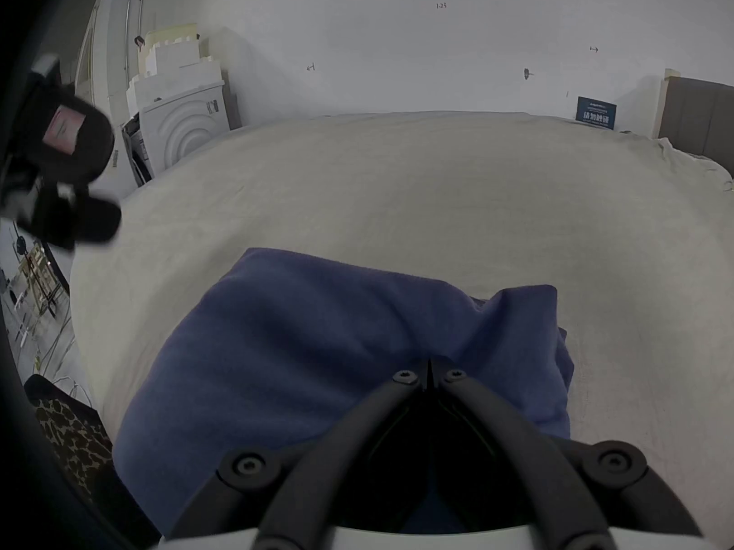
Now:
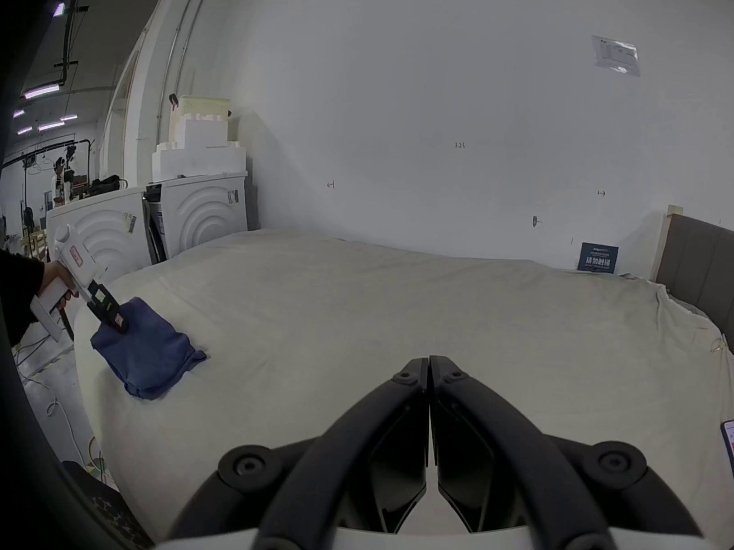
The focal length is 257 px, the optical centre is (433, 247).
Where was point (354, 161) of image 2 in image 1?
[333, 39]
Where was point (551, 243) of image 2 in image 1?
[545, 95]
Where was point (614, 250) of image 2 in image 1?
[612, 107]
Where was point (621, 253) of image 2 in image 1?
[619, 111]
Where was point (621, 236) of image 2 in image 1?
[618, 95]
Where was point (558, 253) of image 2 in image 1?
[554, 104]
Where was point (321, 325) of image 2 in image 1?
[305, 152]
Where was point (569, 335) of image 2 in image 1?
[572, 146]
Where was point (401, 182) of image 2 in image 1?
[383, 48]
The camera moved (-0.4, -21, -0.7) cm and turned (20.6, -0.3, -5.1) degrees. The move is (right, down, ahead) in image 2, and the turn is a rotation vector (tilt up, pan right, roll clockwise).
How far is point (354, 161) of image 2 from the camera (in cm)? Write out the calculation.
Match in image 1: (333, 39)
Lens distortion: too large to triangulate
Estimated depth ≈ 114.9 cm
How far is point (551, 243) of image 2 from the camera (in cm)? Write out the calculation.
Match in image 1: (545, 95)
Lens distortion: too large to triangulate
Estimated depth ≈ 100.5 cm
